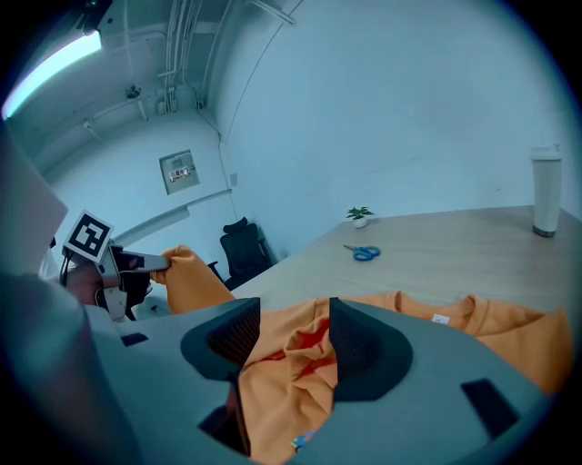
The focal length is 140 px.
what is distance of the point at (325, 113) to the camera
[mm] Its depth is about 550 mm.
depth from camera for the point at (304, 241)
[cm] Roughly 114.9 cm from the viewpoint.
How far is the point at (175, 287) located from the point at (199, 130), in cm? About 230.8 cm apart.
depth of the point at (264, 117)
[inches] The camera is 34.2 in from the point at (264, 117).
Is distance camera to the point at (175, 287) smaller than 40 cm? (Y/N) Y.
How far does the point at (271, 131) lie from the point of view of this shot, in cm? 88.4 cm from the camera.
